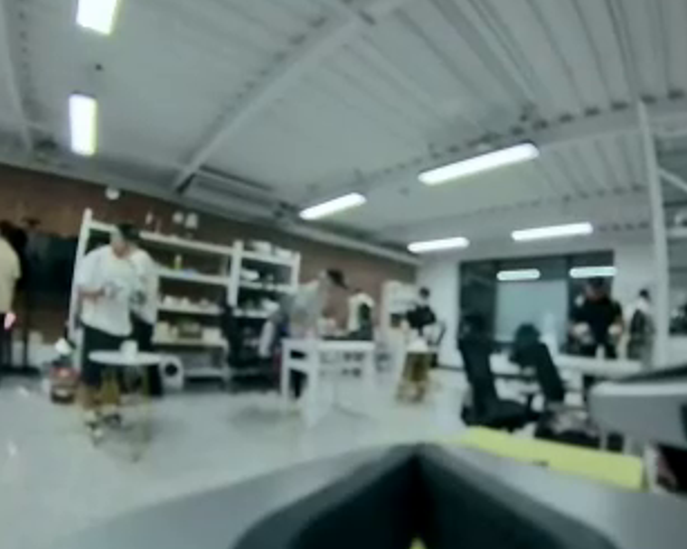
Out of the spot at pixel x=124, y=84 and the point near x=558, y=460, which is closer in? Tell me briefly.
The point near x=558, y=460 is nearer the lens.
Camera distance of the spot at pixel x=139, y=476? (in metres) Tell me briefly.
Somewhere near 1.79 m.
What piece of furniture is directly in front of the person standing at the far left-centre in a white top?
A small table with a light-coloured top is in front of that person.
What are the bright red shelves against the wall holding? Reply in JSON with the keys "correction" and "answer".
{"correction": "The shelves are white, not red.", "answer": "Many small items, too blurry to identify."}
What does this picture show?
A blurry wide view of a bright workshop-like room where several people stand at tables, with white shelves along a brown wall and office chairs on the right.
